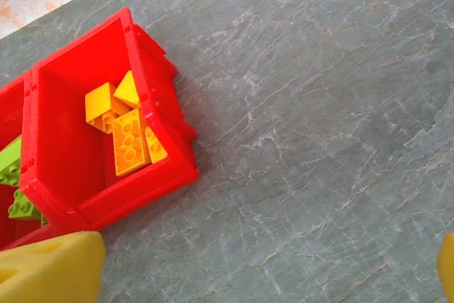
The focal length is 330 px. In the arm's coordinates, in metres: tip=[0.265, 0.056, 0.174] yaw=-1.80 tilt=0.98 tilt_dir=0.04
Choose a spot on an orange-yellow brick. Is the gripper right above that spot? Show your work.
Orange-yellow brick: pixel (130, 148)
Going straight down, the gripper lands at: (360, 275)
Offset right in the image ≈ -0.199 m
Offset up in the image ≈ 0.114 m
Image right, in the arm's axes = (cos(yaw), sin(yaw)) = (cos(-1.80), sin(-1.80)) = (-0.227, -0.974)
Image up, in the arm's axes = (-sin(yaw), cos(yaw)) = (0.974, -0.227)
Move = offset right × image right + offset up × image up = -0.199 × (-0.227, -0.974) + 0.114 × (0.974, -0.227) = (0.156, 0.168) m
Target = tip + move = (0.265, 0.056) + (0.156, 0.168) = (0.421, 0.224) m
Length of the move = √(0.156² + 0.168²) = 0.229 m
Lined up (within 0.02 m)? 0.229 ≥ 0.02, so no
